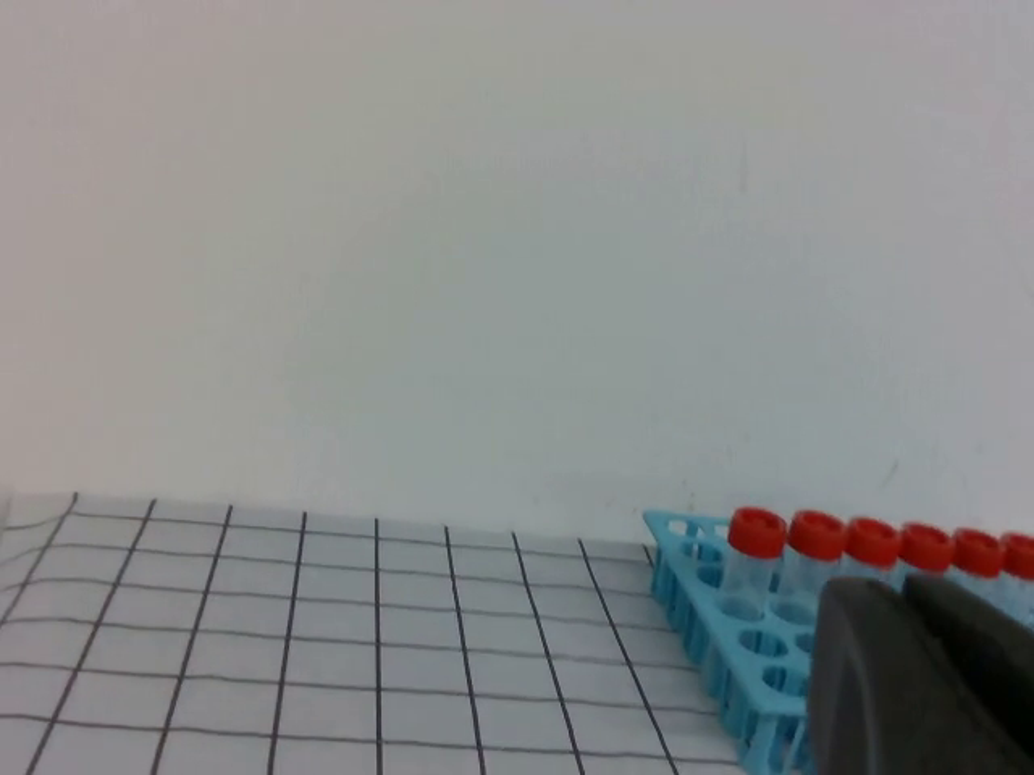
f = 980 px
Operator: Poking the blue rack at <755, 662> so it moves away from the image's vertical centre line: right or left side?
Robot: Left.
Operator: Which half of the frame is the better place to drop a tool that must not touch the test tube at <755, 528>, left or right?
Robot: Left.
